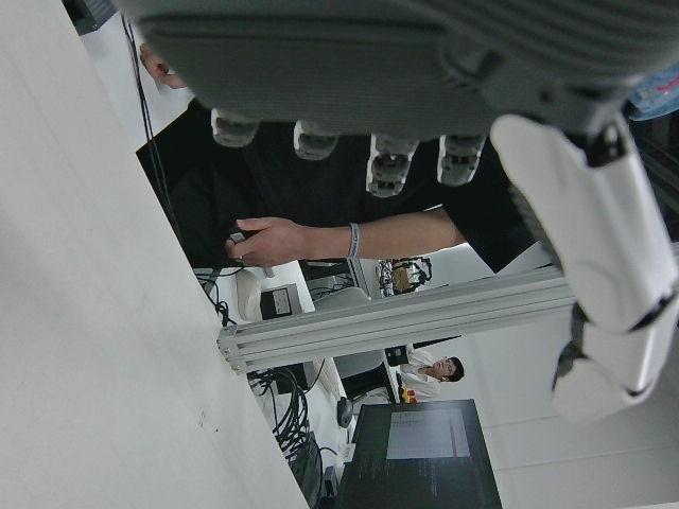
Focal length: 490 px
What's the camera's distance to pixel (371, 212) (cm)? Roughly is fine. 95 centimetres.
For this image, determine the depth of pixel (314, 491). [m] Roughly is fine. 1.12 metres.
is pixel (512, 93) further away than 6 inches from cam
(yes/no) No.
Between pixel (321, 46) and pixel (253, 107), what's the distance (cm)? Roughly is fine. 2 centimetres.
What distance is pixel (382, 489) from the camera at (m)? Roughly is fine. 1.06 metres.
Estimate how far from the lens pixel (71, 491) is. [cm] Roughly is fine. 39 centimetres.
